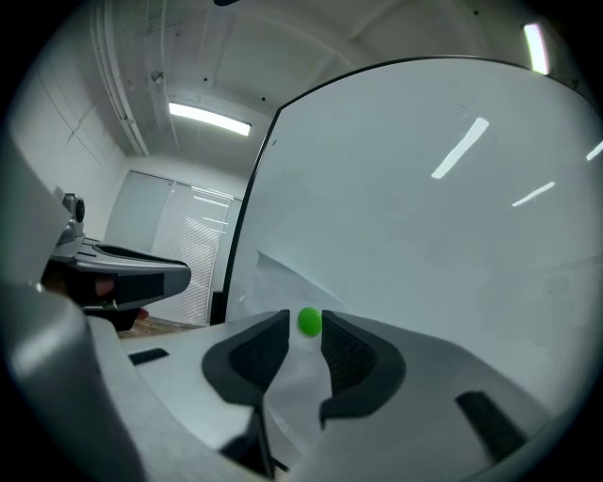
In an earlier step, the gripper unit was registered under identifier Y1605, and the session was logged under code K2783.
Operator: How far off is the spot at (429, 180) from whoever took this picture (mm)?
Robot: 111 millimeters
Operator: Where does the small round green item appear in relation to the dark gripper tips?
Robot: The small round green item appears between the two dark gripper tips.
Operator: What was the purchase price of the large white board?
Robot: The photo cannot show this.
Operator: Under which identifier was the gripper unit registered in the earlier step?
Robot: The gripper unit was registered under identifier Y1605.
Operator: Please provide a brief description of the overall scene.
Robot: The photo shows a wide-angle view of an indoor room, with a light-coloured gripper in the foreground facing a large, glossy white board. A second device with a pale and dark body is visible on the left. Bright elongated lights are mounted overhead, and some are reflected in the board.
